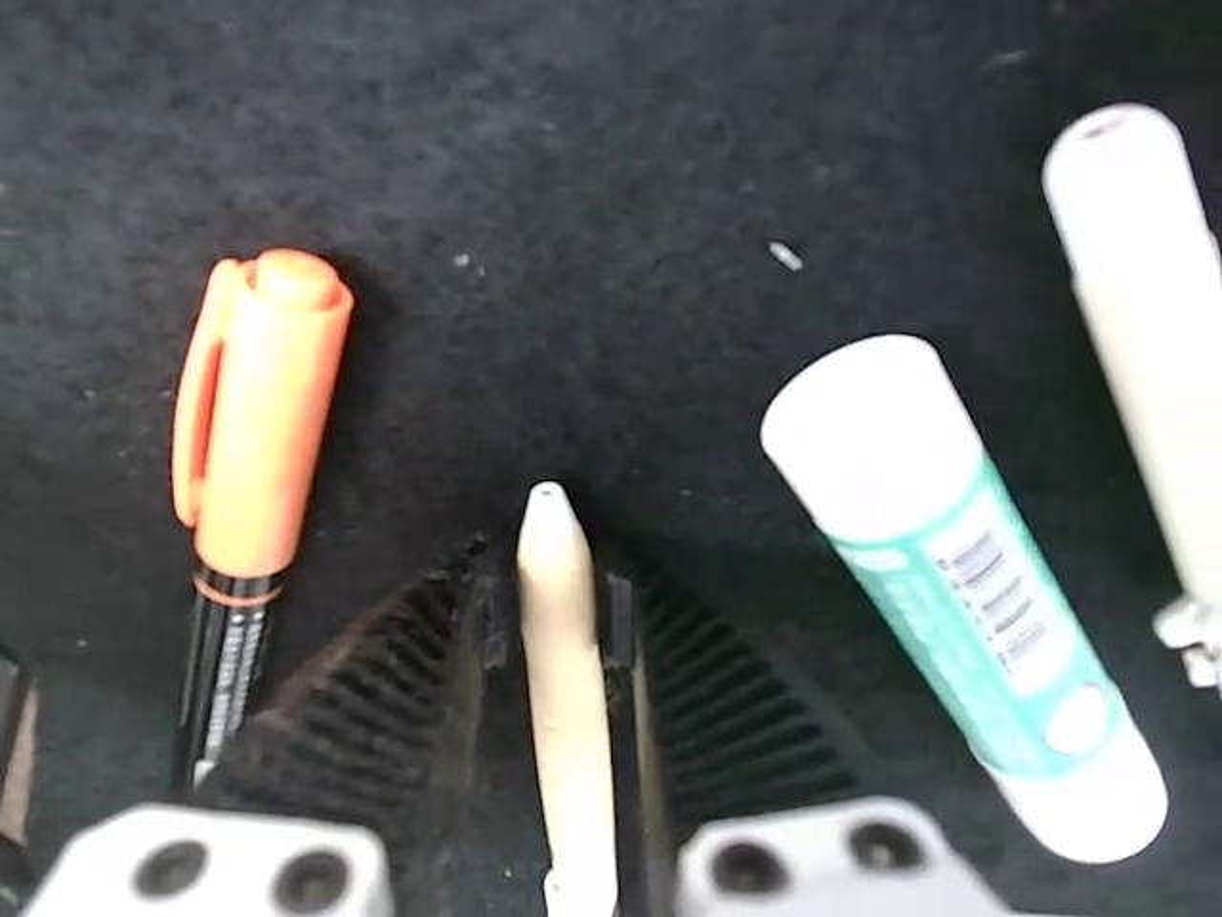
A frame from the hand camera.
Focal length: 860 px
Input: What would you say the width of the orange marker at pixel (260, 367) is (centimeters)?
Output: 1.4 centimeters
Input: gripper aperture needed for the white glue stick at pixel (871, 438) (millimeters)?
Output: 18 millimeters
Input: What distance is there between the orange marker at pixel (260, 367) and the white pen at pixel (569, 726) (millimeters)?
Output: 68 millimeters
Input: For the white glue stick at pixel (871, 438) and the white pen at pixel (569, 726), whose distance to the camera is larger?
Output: the white pen
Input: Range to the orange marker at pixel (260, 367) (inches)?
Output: 3.6 inches
